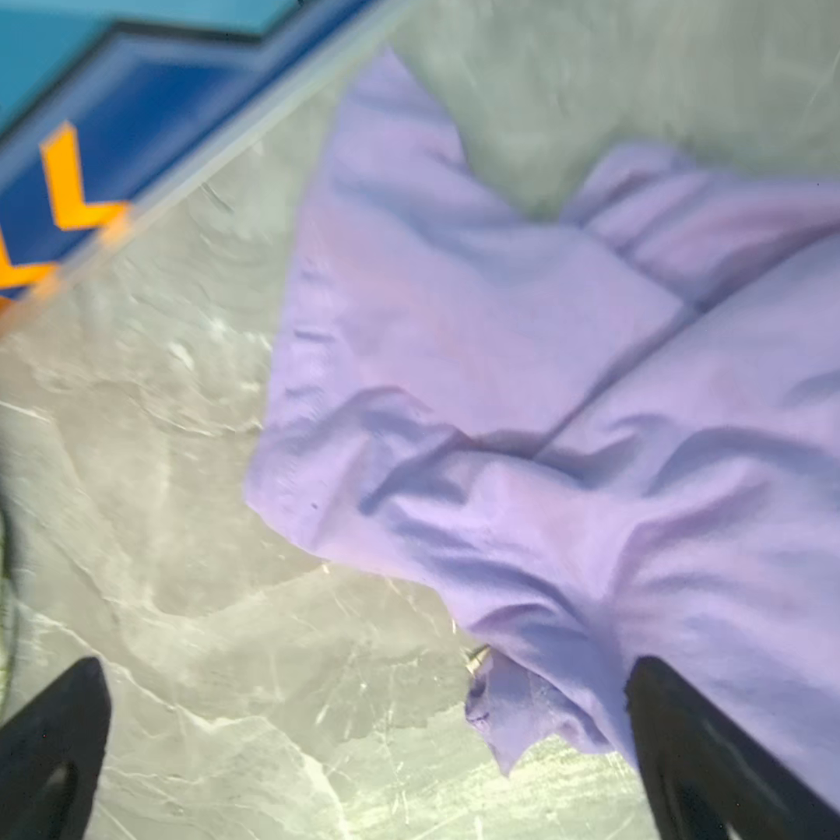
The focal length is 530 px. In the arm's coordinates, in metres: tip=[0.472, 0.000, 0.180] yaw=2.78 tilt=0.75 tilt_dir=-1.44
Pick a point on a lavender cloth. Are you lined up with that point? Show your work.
Lavender cloth: at (714, 423)
Where the gripper would land if lowered straight down: (492, 569)
Error right in the picture: about 0.079 m
Error up in the picture: about 0.050 m
Picture right, in the arm's axes = (cos(yaw), sin(yaw)) = (cos(2.78), sin(2.78)) = (-0.935, 0.354)
Picture up, in the arm's axes = (-sin(yaw), cos(yaw)) = (-0.354, -0.935)
Move = error right * picture right + error up * picture up = 0.079 * (-0.935, 0.354) + 0.050 * (-0.354, -0.935) = (-0.092, -0.019) m
Target = tip + move = (0.472, 0.000) + (-0.092, -0.019) = (0.380, -0.019) m
Length of the move = sqrt((-0.092)^2 + (-0.019)^2) = 0.094 m
Lined up (within 0.02 m)? 0.094 >= 0.02, so no
